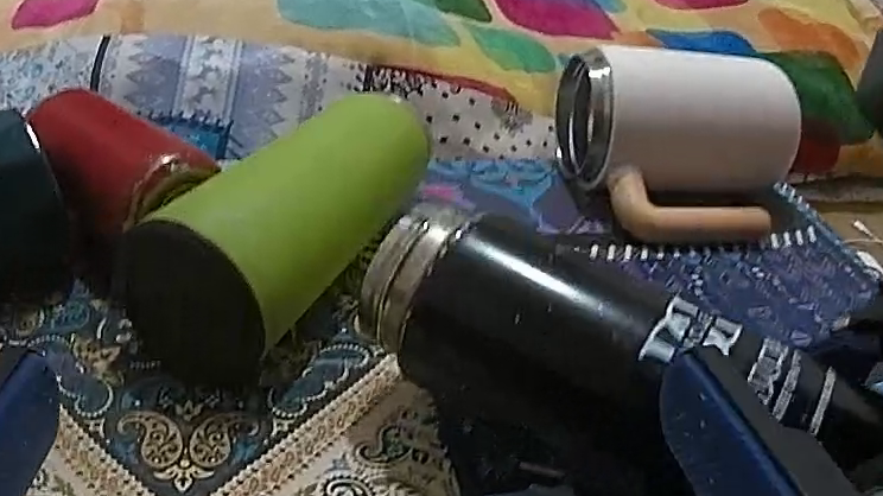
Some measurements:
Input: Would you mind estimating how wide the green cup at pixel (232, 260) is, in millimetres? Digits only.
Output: 60
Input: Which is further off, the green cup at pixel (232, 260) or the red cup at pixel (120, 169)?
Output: red cup
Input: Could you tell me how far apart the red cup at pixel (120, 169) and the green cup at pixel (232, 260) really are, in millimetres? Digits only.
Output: 93
